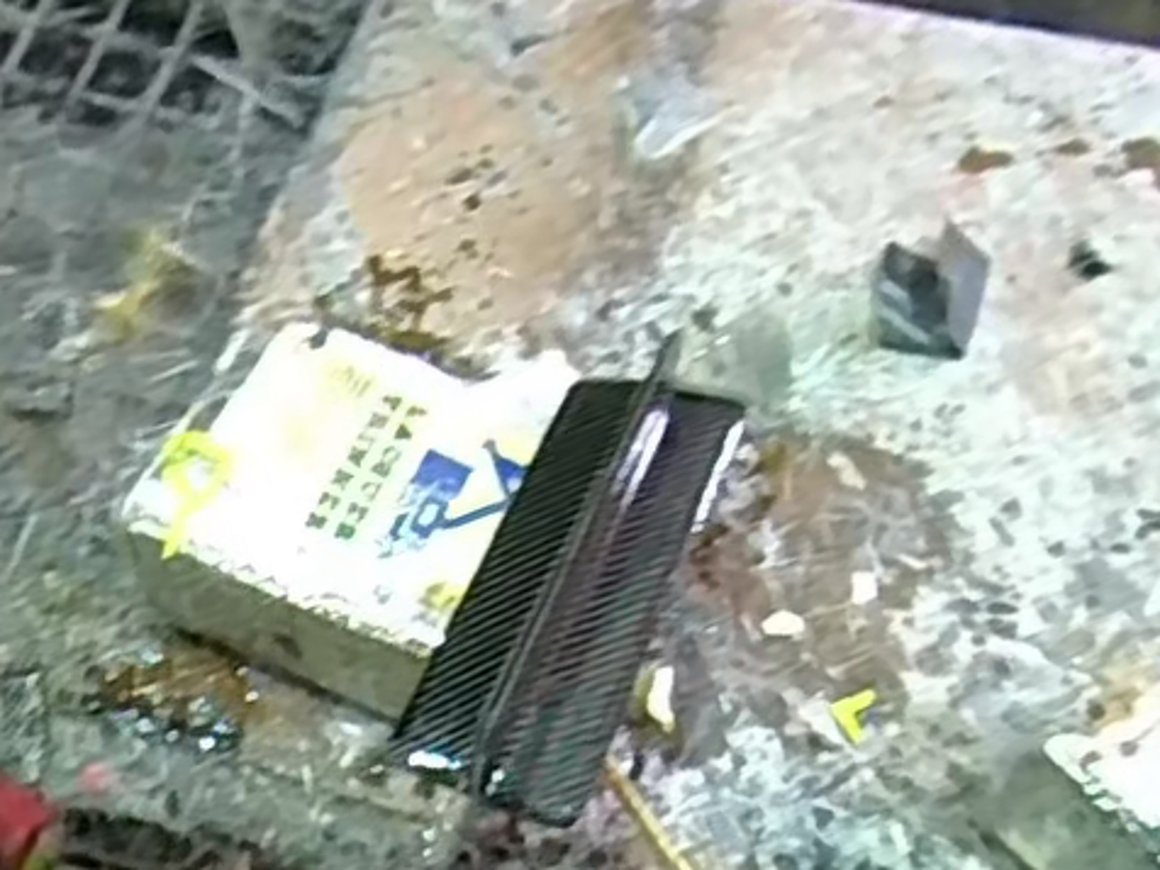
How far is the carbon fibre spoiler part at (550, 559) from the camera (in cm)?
69.8
